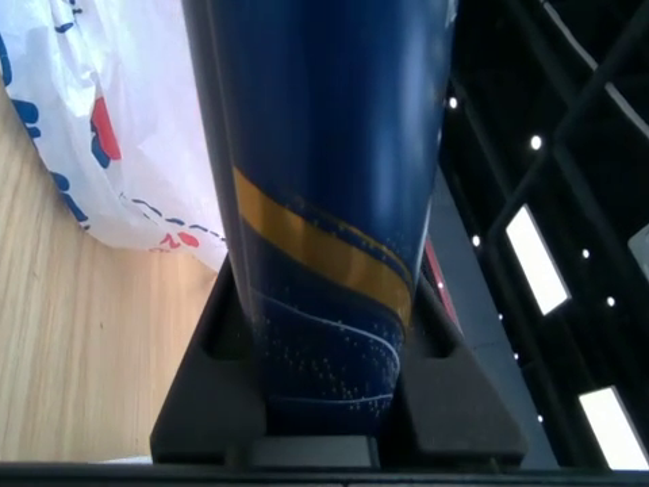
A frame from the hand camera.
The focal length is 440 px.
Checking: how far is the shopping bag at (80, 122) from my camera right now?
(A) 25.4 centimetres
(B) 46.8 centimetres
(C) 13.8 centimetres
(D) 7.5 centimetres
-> C
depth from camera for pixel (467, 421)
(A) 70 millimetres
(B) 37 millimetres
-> A
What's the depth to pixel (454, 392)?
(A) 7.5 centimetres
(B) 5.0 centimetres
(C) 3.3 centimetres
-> A
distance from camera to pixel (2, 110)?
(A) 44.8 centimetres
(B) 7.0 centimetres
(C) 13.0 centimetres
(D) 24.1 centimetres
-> C
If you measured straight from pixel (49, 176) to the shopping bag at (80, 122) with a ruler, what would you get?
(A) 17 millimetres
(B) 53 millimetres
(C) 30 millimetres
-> C
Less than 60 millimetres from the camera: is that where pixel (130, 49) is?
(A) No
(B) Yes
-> A
